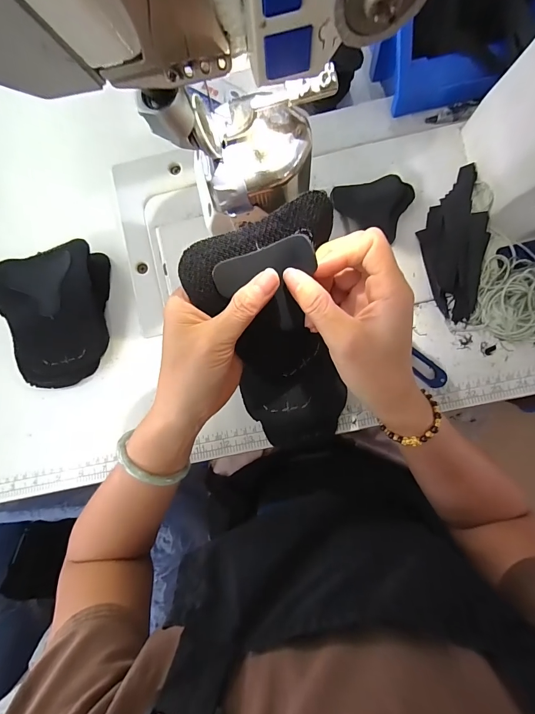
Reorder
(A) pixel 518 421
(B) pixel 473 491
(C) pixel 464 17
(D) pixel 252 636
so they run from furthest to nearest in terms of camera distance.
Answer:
(A) pixel 518 421, (C) pixel 464 17, (B) pixel 473 491, (D) pixel 252 636

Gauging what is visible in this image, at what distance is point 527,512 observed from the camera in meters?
0.308

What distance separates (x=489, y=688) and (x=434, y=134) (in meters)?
0.455

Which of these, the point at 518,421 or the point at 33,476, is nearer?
the point at 33,476

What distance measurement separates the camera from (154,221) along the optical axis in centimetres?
37.6

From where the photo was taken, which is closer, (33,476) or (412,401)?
(412,401)

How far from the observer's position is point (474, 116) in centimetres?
33.9

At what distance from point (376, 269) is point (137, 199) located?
0.301 metres

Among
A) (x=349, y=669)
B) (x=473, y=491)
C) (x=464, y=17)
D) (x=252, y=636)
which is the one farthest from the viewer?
(x=464, y=17)

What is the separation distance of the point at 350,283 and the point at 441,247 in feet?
0.598

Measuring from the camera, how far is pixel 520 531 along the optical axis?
28.2cm

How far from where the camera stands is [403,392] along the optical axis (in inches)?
8.51

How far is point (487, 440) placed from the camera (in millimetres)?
1171

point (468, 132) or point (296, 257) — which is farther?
point (468, 132)

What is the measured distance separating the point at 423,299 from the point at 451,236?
0.221 feet

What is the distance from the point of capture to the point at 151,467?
0.254 m

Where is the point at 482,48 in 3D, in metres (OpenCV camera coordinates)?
(0.215, -0.307, 0.338)

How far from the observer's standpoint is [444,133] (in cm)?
36.4

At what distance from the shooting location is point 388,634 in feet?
0.586

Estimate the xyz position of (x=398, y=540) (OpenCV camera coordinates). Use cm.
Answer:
(10.0, 14.0, 25.2)

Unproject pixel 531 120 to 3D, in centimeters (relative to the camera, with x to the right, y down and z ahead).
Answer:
(21.8, -19.5, 27.9)

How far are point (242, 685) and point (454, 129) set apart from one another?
0.503 m

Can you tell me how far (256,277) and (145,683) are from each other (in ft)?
0.812
